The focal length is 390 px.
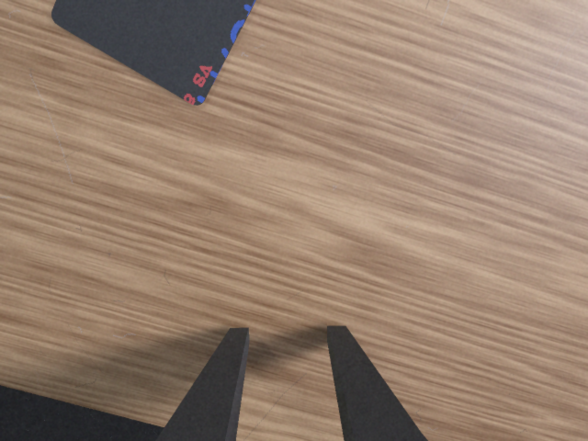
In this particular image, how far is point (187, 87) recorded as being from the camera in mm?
130

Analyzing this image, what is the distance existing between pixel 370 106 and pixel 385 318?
0.258 feet

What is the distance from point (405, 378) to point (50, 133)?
159 mm

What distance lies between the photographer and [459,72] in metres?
0.13

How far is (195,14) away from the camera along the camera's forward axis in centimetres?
12.5

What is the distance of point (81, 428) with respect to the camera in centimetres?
35.2

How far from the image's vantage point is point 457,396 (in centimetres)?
15.9

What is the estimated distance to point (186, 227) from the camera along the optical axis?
0.466ft

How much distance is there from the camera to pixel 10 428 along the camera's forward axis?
1.086ft

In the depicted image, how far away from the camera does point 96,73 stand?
13.0cm

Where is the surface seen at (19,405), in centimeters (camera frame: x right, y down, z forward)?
(-24.7, 16.7, 35.5)

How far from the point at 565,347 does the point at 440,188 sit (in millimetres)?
83

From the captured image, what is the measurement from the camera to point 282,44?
0.13 meters

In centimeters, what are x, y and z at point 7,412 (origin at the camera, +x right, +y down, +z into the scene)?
(-25.0, 16.8, 34.4)

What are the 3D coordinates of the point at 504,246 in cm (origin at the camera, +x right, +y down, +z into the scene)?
(7.7, 1.0, 14.5)
